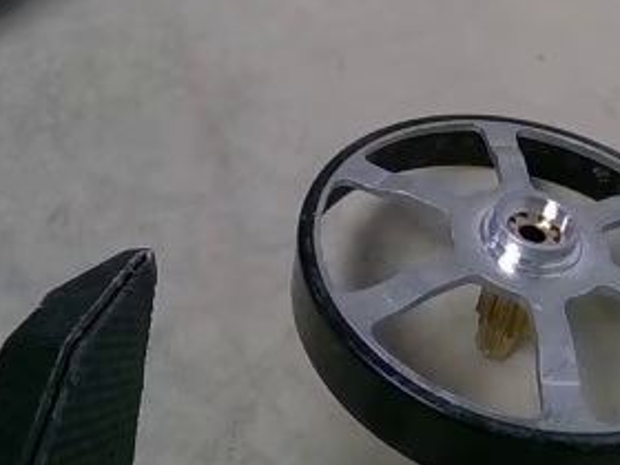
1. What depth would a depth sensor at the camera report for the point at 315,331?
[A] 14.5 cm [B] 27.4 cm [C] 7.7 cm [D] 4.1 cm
[A] 14.5 cm
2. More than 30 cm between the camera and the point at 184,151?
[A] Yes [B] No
[B] No
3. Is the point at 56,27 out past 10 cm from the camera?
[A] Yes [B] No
[A] Yes
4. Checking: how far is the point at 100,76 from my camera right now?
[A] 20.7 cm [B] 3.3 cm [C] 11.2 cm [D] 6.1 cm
[A] 20.7 cm
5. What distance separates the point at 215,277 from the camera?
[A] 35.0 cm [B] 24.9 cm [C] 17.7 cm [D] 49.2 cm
[C] 17.7 cm
